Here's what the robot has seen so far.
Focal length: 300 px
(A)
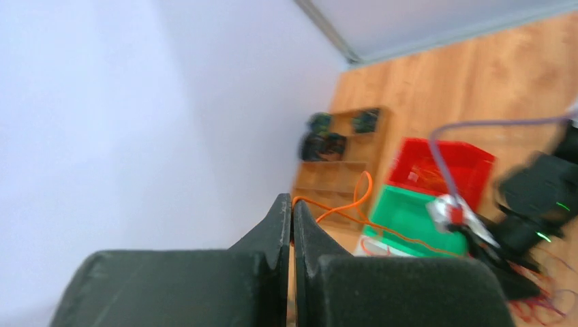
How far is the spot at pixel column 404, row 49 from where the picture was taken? roughly 36.8 inches
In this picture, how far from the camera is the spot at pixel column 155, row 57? roughly 25.4 inches
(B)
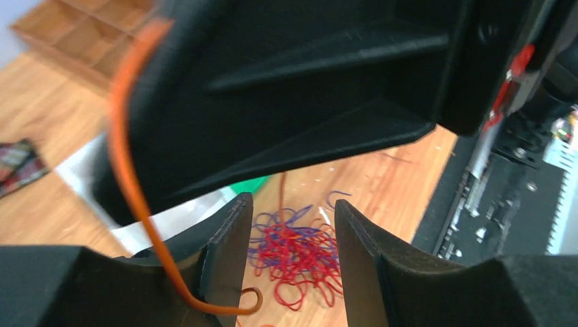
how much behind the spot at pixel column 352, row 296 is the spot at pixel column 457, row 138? roughly 13.9 inches
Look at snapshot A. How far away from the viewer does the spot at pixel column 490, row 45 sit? roughly 27.7 inches
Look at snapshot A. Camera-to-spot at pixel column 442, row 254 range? roughly 23.0 inches
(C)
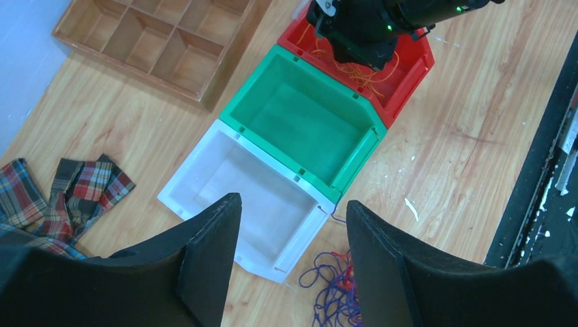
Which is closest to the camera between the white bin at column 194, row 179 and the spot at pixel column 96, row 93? the white bin at column 194, row 179
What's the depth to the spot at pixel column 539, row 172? roughly 15.8 inches
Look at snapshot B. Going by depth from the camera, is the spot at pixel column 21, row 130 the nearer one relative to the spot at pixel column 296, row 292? no
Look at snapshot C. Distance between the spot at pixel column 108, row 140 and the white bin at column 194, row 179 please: roughly 7.0 inches
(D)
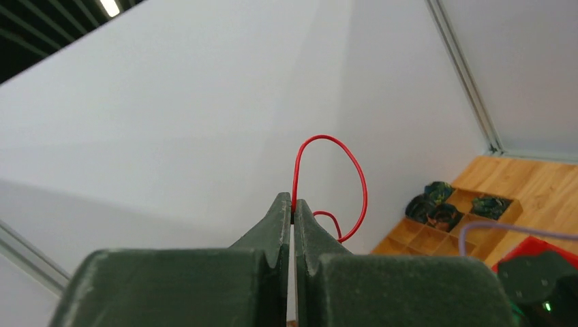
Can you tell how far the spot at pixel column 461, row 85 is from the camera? roughly 38.7 inches
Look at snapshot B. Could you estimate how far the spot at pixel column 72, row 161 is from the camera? roughly 13.4 inches
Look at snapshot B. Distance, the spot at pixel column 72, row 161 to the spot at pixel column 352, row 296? roughly 14.7 inches
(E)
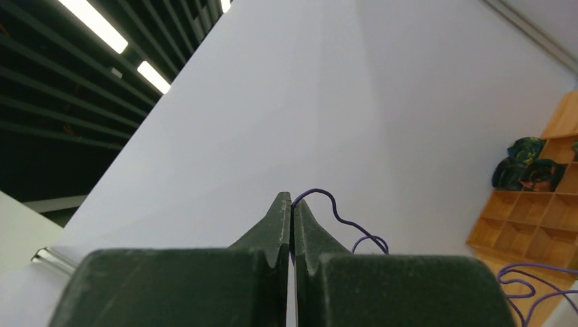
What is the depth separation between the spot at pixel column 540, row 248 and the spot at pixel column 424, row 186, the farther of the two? roughly 6.5 inches
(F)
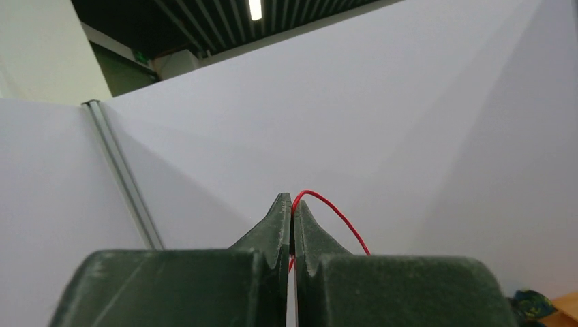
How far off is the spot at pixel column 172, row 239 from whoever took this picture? roughly 28.9 inches
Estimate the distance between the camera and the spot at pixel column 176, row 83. roughly 27.1 inches
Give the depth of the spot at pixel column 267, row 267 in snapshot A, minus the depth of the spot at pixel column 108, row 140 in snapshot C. -16.1 inches
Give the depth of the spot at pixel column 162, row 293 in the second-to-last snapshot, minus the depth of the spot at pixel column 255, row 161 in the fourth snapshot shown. -28.4 inches
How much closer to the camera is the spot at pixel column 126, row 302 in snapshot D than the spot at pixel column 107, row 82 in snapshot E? 96.8 inches
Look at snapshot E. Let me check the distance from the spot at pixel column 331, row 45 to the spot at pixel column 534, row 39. roughly 23.8 inches
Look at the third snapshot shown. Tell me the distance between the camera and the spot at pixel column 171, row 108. roughly 17.8 inches
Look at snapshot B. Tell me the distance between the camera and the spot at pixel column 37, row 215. roughly 15.5 inches
